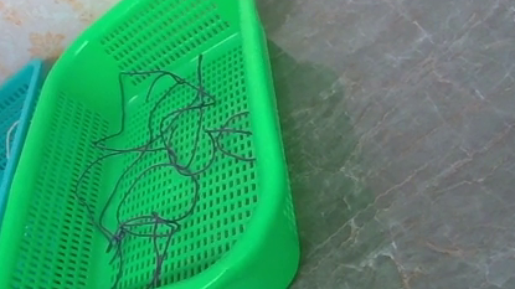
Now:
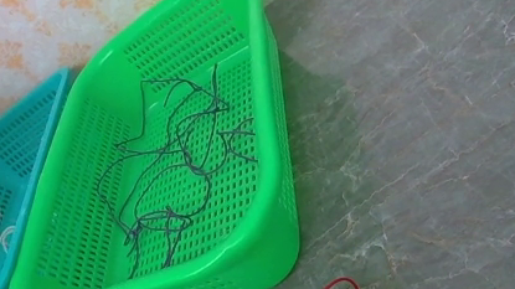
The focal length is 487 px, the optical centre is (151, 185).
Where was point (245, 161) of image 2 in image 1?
[235, 160]
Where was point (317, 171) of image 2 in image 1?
[314, 172]
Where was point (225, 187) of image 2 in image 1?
[214, 189]
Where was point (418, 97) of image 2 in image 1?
[423, 91]
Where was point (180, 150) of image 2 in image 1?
[164, 148]
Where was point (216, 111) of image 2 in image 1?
[201, 105]
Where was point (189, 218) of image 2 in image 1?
[176, 223]
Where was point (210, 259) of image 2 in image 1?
[208, 281]
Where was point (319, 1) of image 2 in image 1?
out of view
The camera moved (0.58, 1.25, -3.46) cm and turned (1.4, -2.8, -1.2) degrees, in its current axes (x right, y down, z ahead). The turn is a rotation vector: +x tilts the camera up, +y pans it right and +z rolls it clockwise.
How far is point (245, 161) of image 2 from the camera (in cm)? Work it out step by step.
In image 1: (235, 160)
Lens distortion: small
Corrected for the turn = (235, 160) rotated by (-1.4, 2.8, 1.2) degrees = (260, 174)
Shift in x = 260 − 245 = 15 px
Pixels from centre = 260 − 151 = 109 px
Depth = (focal length × move right − pixels from centre × move ahead) / shift = (487 × 0.58 − 109 × (-3.46)) / 15 = (282.46 − (-377.14)) / 15 = 659.6 / 15 = 44.0 cm
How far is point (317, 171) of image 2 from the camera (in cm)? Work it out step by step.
In image 1: (314, 172)
Lens distortion: small
Corrected for the turn = (314, 172) rotated by (-1.4, 2.8, 1.2) degrees = (341, 188)
Shift in x = 341 − 317 = 24 px
Pixels from centre = 341 − 151 = 190 px
Depth = (focal length × move right − pixels from centre × move ahead) / shift = (487 × 0.58 − 190 × (-3.46)) / 24 = (282.46 − (-657.4)) / 24 = 939.86 / 24 = 39.2 cm
